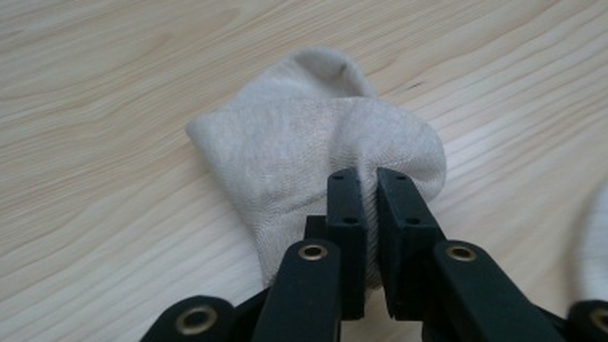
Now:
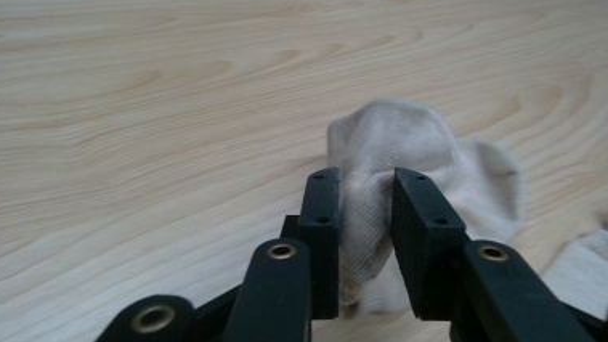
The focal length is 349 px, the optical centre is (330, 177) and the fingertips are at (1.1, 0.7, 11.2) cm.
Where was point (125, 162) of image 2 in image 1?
[152, 126]
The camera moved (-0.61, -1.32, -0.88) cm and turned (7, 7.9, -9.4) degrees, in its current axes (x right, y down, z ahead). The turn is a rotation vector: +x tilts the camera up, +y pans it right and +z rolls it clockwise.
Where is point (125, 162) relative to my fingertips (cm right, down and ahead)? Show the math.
Match in image 1: (152, 126)
Lens distortion: small
With the camera's turn undone = (152, 126) rotated by (-7, -7.9, 9.4) degrees = (98, 132)
Parallax in y = 132 - 162 = -30 px
Pixels from centre = 132 - 177 = -45 px
Depth = (focal length · move down - pixels from centre · move ahead) / parallax = (349 · (-1.32) - (-45) · (-0.88)) / (-30) = (-460.68 - 39.6) / (-30) = -500.28 / (-30) = 16.7 cm
Right of the camera = (x - centre x) · depth / focal length = (125 - 330) · 16.7 / 349 = -9.8 cm
Down from the camera = (y - centre y) · depth / focal length = (162 - 177) · 16.7 / 349 = -0.7 cm
Offset = (right, down, depth) - fingertips = (-9.8, -0.7, 16.7) - (1.1, 0.7, 11.2) = (-10.9, -1.4, 5.5) cm
Between the fingers? no
